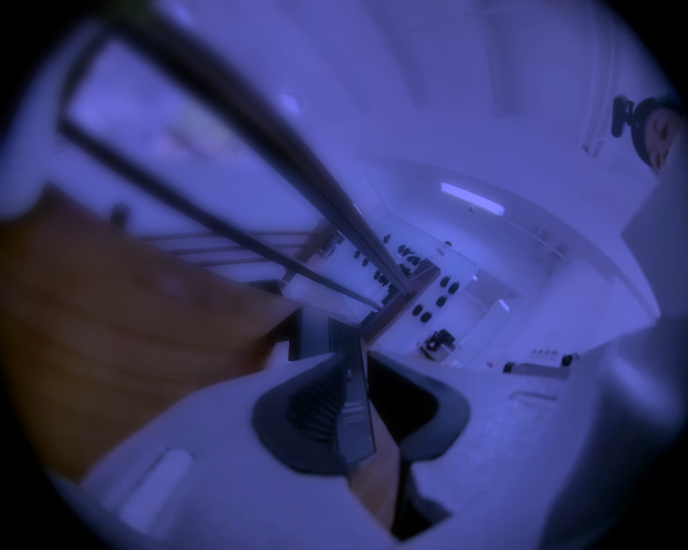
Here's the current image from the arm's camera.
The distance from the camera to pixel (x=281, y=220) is one hundred eighty-one centimetres.
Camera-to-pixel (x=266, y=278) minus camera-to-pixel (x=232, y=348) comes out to one hundred seventy-seven centimetres.
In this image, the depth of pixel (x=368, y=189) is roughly three hundred seventy-four centimetres.
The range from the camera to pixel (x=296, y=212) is one hundred eighty-seven centimetres.
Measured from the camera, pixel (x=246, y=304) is twenty-eight centimetres away.
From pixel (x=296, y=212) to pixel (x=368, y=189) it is two hundred fifty-four centimetres.
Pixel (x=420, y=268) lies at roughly one hundred twenty-three centimetres from the camera.
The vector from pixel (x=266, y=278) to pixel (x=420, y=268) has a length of one hundred eighty-one centimetres.
